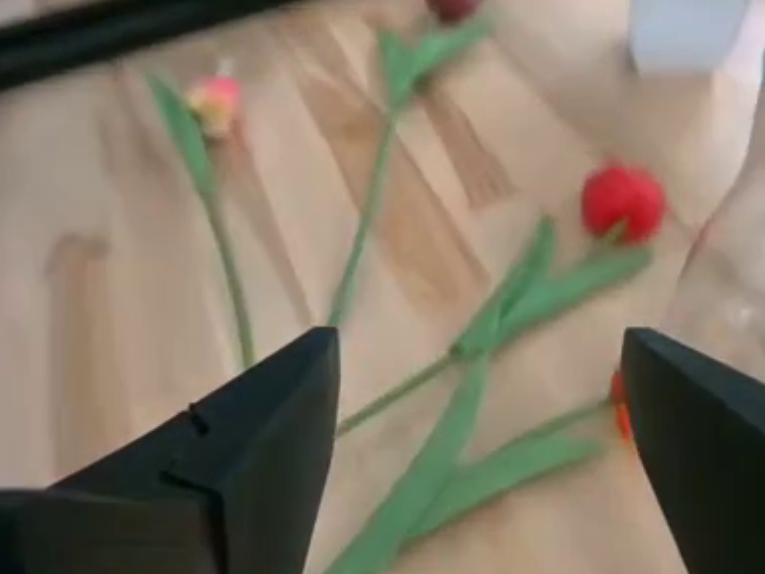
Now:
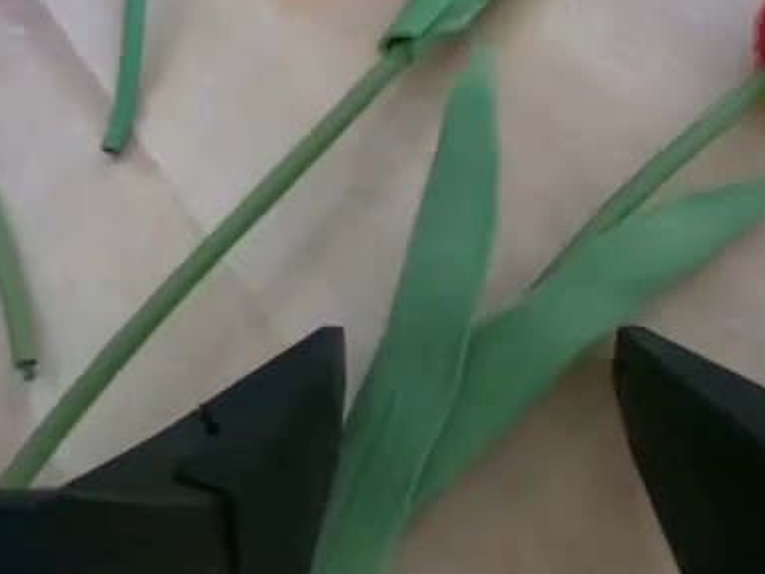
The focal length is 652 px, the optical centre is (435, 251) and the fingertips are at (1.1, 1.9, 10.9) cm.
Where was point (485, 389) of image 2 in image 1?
[447, 498]
